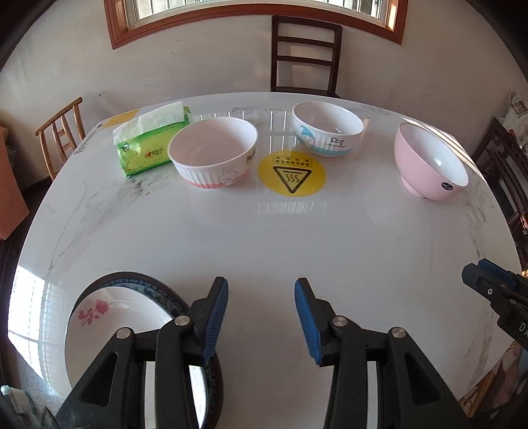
Hey, how wide's the yellow warning sticker at column 290, row 173? Tell me briefly.
Answer: About 97 millimeters.
How far away from the viewer does the white bowl at column 213, row 152 sit? Tell me briefly.
Answer: Looks like 276 millimeters.
